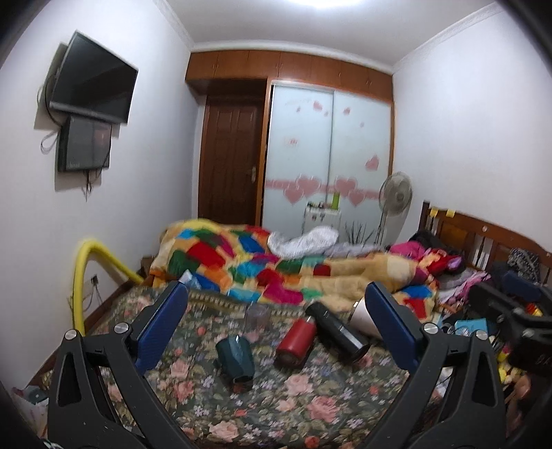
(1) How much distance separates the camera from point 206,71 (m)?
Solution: 1.91 metres
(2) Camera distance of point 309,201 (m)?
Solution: 2.33 metres
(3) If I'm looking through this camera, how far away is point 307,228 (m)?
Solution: 2.04 metres
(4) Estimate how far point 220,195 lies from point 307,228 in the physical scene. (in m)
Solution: 1.43 metres
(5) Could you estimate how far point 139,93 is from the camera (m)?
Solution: 1.19 metres
